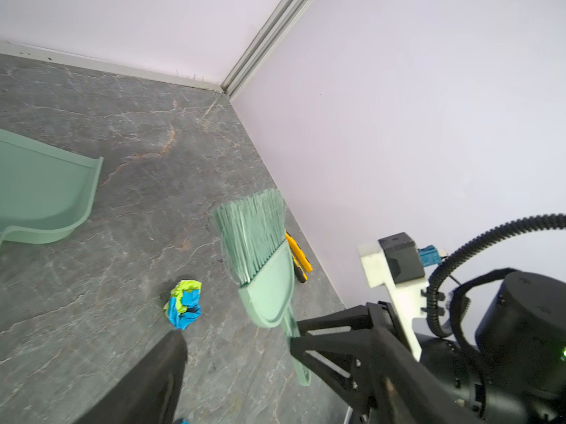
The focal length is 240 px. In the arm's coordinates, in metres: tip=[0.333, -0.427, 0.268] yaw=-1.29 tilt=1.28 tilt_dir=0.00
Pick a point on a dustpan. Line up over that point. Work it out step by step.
Dustpan: pixel (12, 189)
Going straight down, the gripper lands at: (97, 397)
Error right in the image ≈ -0.149 m
Error up in the image ≈ 0.159 m
Image right, in the arm's axes = (cos(yaw), sin(yaw)) = (cos(-1.29), sin(-1.29)) = (0.277, -0.961)
Image up, in the arm's axes = (-sin(yaw), cos(yaw)) = (0.961, 0.277)
Move = error right × image right + error up × image up = -0.149 × (0.277, -0.961) + 0.159 × (0.961, 0.277) = (0.112, 0.187) m
Goal = tip + move = (0.333, -0.427) + (0.112, 0.187) = (0.445, -0.240) m
Distance to move = √(0.112² + 0.187²) = 0.218 m
Already lined up (within 0.02 m)? 0.218 ≥ 0.02, so no
